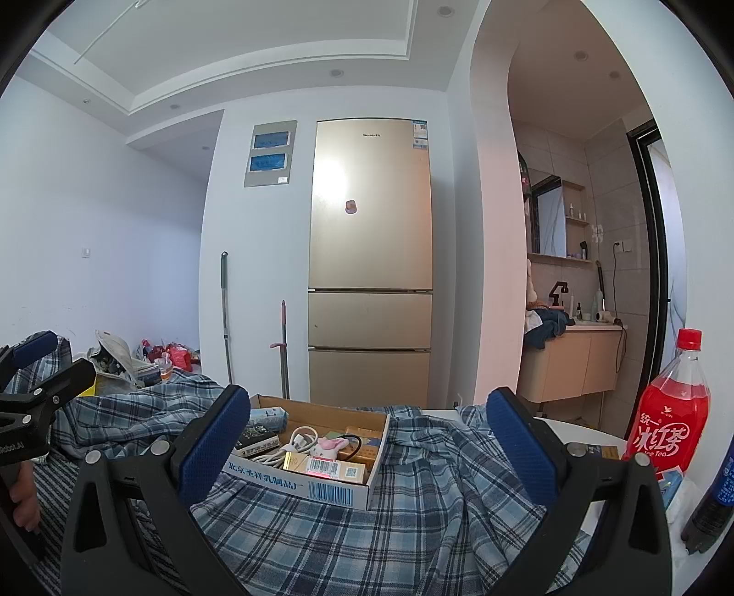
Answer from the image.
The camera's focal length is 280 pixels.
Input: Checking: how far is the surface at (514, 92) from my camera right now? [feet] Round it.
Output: 4
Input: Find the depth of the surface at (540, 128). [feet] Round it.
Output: 5
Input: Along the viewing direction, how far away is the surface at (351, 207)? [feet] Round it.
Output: 4
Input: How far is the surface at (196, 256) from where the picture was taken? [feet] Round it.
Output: 10
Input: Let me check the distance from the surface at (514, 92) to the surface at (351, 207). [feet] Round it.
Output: 5
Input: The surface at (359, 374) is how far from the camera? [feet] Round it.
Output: 4
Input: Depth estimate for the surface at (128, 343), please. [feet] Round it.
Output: 7
